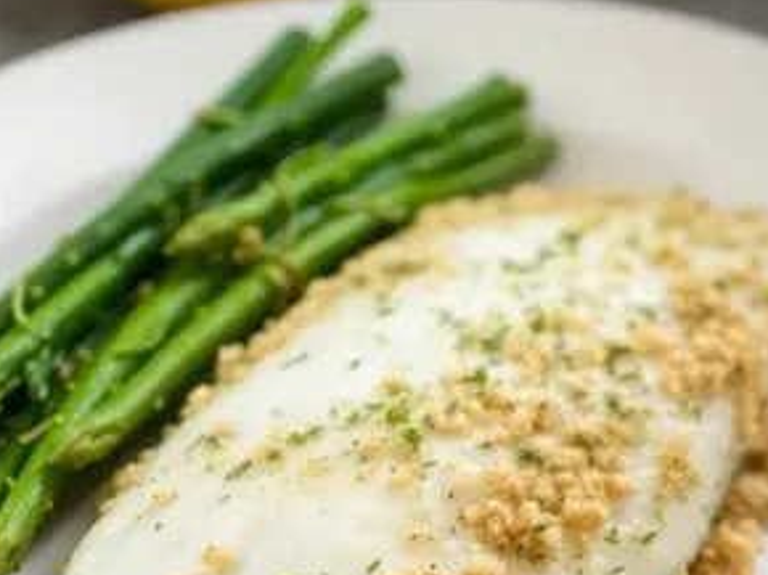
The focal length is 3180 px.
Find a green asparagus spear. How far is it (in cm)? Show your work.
Pixel: (266, 290)
Edges: (59, 454), (541, 136)
Size in pixels = √((541 - 59)² + (454 - 136)²) = 577 px
True size ≈ 10.8 cm
Depth = focal length · true size / size in pixels = 3180 · 10.8 / 577 = 59.5 cm
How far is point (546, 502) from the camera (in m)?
0.536
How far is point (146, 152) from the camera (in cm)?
63.2
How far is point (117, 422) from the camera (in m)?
0.563
